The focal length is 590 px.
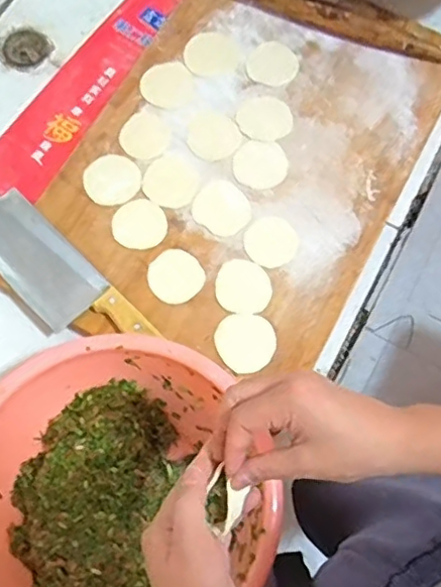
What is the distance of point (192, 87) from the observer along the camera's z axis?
2.431 feet

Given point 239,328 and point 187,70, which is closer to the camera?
point 239,328

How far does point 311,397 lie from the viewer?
34.9 centimetres

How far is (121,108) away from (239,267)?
25.8 cm

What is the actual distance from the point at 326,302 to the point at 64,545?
0.365m

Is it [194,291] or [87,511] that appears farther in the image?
[194,291]

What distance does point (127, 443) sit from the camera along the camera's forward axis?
0.565 m

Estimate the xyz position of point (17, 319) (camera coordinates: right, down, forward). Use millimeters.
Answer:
(-231, 29, 670)

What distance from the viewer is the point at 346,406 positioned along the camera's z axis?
0.352 m

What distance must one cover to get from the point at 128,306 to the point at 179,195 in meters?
0.153

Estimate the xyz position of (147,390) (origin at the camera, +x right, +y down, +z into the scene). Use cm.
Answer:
(-7.7, 10.3, 61.8)

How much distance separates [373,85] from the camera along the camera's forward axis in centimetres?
75.7

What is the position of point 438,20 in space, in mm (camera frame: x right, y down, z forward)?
(303, -379, 829)

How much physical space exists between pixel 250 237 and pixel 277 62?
250 millimetres

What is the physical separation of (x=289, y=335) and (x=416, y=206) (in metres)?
0.253

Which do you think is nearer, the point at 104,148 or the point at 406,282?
the point at 104,148

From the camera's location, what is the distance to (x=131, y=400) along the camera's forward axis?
60.6 centimetres

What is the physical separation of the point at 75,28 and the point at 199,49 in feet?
0.593

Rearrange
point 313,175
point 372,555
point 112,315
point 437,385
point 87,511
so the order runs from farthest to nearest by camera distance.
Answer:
point 437,385 → point 313,175 → point 112,315 → point 87,511 → point 372,555

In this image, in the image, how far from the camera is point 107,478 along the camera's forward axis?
552mm

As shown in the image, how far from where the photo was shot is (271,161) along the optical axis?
70.8 cm

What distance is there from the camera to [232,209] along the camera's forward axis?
2.254ft

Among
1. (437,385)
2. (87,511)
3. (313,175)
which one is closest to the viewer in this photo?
(87,511)
